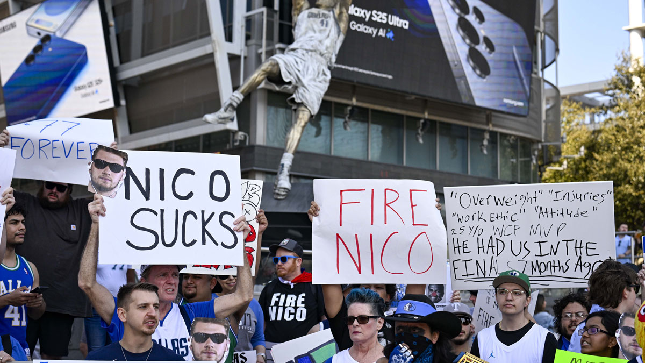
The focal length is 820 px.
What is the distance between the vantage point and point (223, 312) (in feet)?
18.1

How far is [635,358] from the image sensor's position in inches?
140

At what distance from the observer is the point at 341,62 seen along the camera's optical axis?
20.5 metres

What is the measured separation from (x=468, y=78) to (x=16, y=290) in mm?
18896

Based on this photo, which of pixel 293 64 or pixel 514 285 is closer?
pixel 514 285

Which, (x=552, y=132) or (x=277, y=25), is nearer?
(x=277, y=25)

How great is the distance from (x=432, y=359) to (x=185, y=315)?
1729mm

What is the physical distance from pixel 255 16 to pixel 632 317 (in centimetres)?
1701

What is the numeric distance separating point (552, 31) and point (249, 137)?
42.4 feet

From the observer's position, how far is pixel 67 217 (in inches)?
268

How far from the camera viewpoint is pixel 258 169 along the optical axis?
20.2 m

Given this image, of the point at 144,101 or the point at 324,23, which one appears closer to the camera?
the point at 324,23

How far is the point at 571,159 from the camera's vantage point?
33938mm

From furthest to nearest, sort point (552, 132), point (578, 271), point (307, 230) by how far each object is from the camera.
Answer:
1. point (552, 132)
2. point (307, 230)
3. point (578, 271)

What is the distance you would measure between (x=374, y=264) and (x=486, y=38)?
61.5ft

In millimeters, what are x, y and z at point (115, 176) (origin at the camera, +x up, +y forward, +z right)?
(35, 5391, -1368)

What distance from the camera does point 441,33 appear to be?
74.5 feet

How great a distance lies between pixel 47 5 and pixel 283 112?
858cm

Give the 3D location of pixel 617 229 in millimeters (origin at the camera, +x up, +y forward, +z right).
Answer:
(-1594, 27219, 9825)

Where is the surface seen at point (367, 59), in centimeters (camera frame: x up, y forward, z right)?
(314, 2109, 117)

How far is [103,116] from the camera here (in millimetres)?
24406

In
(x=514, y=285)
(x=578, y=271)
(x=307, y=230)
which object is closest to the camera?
(x=514, y=285)

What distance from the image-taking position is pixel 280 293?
24.1ft
